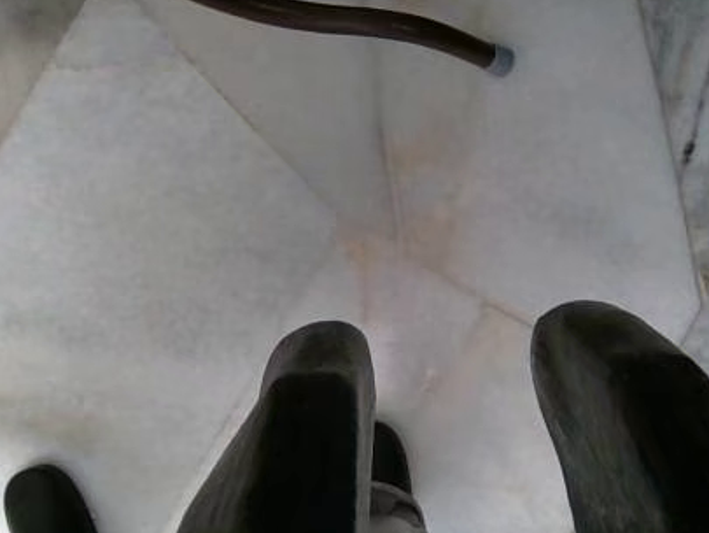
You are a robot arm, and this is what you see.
What's the depth to point column 111, row 453, in meters? -> 0.639
What is the direct line distance between point column 44, row 246 and point column 14, row 107, in meters? -> 0.135
what depth is point column 153, row 34 at
Use meters. -> 0.677
camera to point column 30, row 246 distance pls
Use meters. -> 0.663
From the camera, how far is point column 174, row 446, in meters? -> 0.636
